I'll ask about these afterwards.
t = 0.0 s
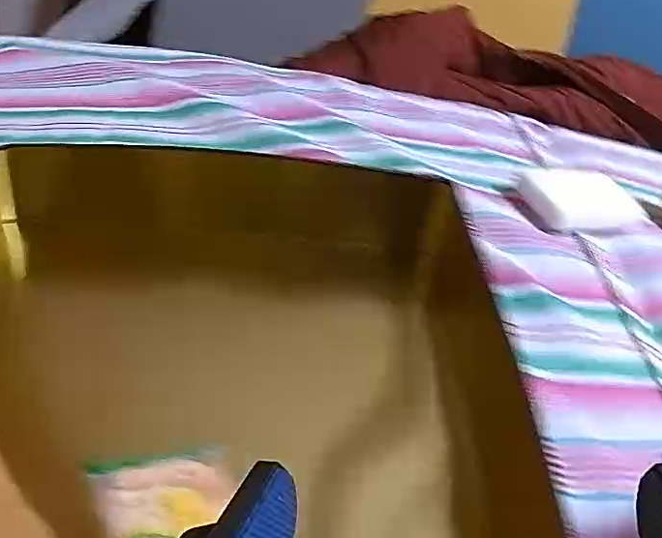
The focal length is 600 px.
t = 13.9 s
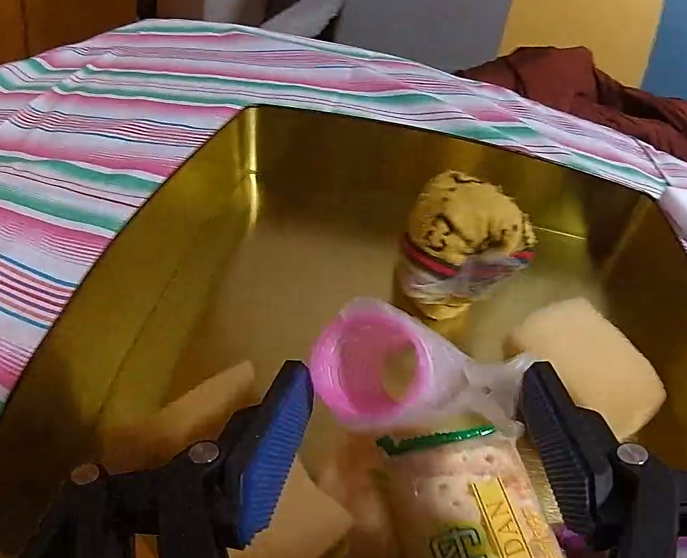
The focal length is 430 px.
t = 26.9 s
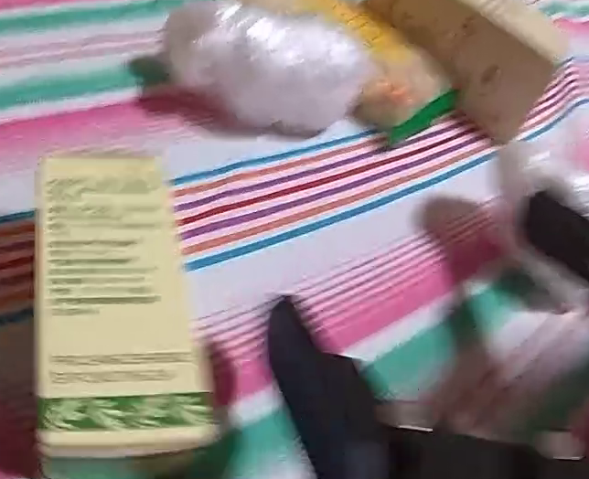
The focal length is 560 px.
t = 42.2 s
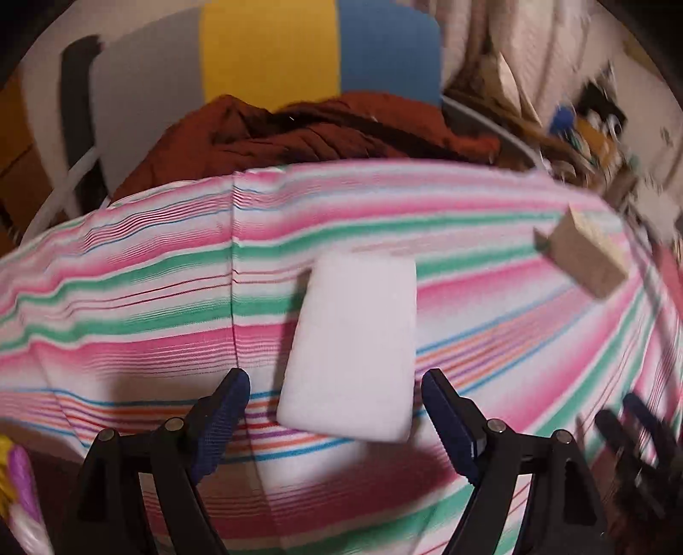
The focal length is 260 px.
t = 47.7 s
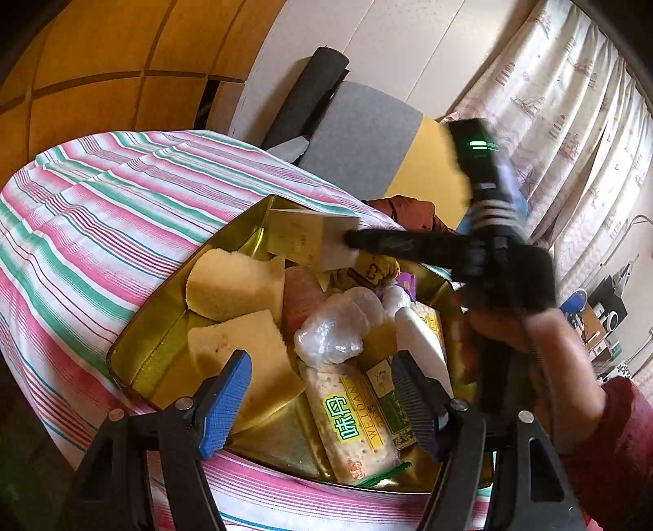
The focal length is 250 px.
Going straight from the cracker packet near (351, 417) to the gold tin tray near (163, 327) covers 15 centimeters.
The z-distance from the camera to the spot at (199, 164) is 39 centimeters.
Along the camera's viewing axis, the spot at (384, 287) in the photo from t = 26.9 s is 17 centimeters out.
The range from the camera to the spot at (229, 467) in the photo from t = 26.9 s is 12 centimeters.
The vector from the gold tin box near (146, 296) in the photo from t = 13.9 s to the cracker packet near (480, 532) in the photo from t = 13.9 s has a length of 17 centimeters.
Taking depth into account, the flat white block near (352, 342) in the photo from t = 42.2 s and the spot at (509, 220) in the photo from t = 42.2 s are 23 centimeters apart.
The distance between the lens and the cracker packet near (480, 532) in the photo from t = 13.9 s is 11 centimeters.
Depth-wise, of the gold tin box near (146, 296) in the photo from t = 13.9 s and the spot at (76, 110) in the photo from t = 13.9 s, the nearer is the gold tin box near (146, 296) in the photo from t = 13.9 s.
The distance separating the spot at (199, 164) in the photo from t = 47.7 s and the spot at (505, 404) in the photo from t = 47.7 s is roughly 53 centimeters.
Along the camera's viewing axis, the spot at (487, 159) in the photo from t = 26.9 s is 24 centimeters out.
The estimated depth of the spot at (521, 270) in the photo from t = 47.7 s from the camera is 10 centimeters.
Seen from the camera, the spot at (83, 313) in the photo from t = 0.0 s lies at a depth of 28 centimeters.
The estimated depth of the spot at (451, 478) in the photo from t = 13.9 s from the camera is 13 centimeters.
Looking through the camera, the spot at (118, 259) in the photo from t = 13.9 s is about 16 centimeters away.
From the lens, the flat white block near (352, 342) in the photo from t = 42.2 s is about 12 centimeters away.
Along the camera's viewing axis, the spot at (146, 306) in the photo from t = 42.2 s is 14 centimeters out.
